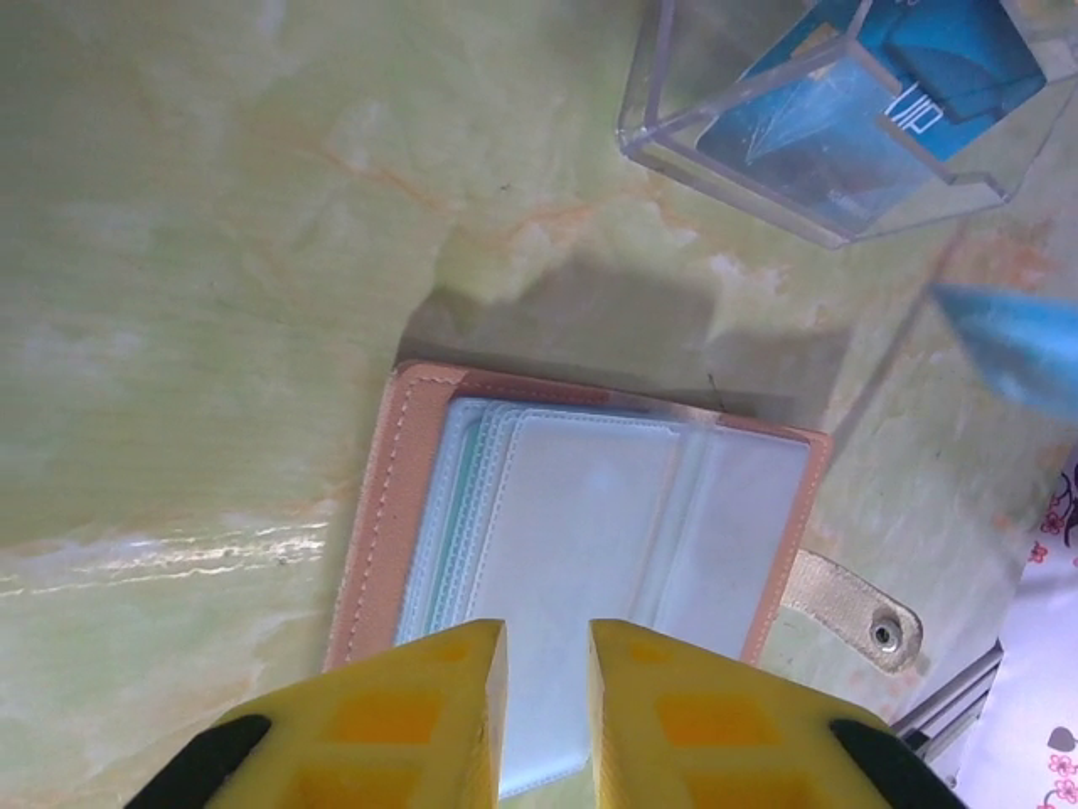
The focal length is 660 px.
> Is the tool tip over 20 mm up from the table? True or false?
True.
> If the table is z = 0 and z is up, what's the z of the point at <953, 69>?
38 mm.
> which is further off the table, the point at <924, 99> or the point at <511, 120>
The point at <924, 99>.
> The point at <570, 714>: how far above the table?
15 mm.
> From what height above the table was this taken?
107 mm.
